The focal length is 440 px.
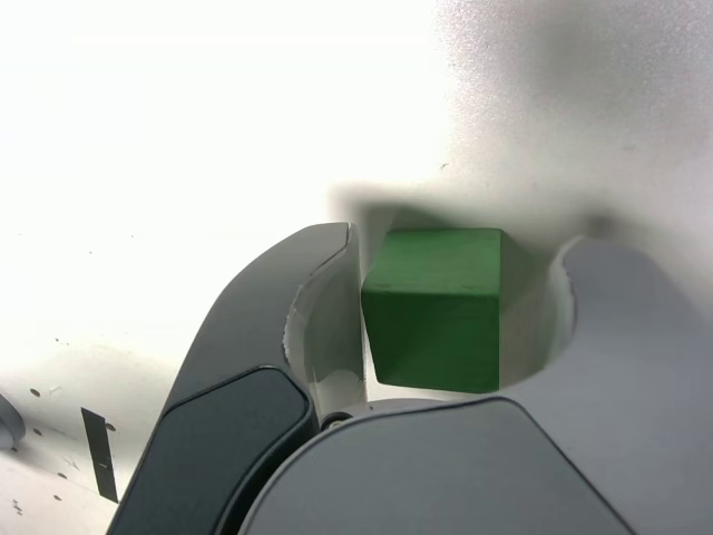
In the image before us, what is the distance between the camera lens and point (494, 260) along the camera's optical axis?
131 millimetres

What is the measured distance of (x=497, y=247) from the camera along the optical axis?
13.8 centimetres

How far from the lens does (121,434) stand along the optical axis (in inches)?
12.72

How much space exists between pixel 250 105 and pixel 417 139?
60 mm

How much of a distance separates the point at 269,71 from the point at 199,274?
0.102 metres

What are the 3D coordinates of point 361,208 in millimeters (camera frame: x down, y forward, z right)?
(-22, 161, 3)

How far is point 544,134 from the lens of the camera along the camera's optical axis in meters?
0.129

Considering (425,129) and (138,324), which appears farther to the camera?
(138,324)

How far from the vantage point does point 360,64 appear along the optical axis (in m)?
0.134

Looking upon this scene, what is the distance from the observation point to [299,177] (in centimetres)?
16.2

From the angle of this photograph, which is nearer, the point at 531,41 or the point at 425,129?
the point at 531,41

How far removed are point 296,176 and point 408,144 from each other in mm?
44

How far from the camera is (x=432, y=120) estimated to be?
0.137 metres

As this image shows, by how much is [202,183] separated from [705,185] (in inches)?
6.73

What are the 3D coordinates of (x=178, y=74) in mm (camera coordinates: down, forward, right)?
(-69, 153, -62)

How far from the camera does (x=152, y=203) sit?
190mm

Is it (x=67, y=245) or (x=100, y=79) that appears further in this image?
(x=67, y=245)

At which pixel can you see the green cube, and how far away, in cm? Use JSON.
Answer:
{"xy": [440, 318], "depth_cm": 12.4}
